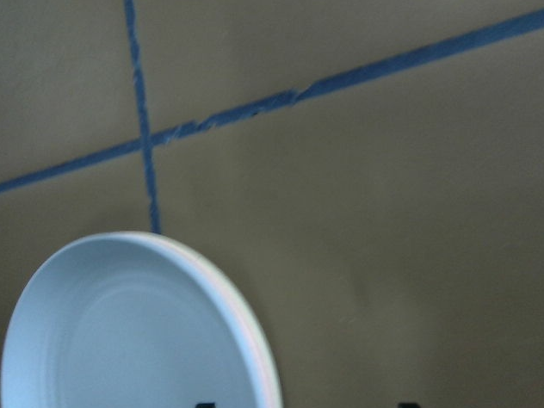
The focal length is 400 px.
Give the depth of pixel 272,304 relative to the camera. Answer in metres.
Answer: 0.261m
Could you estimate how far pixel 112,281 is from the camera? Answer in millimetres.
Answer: 295mm
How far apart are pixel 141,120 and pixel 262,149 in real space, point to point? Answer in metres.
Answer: 0.109m
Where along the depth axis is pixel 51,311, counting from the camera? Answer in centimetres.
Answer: 31.1cm
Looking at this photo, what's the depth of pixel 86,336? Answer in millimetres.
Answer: 312mm
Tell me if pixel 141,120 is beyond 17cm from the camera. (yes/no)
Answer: Yes
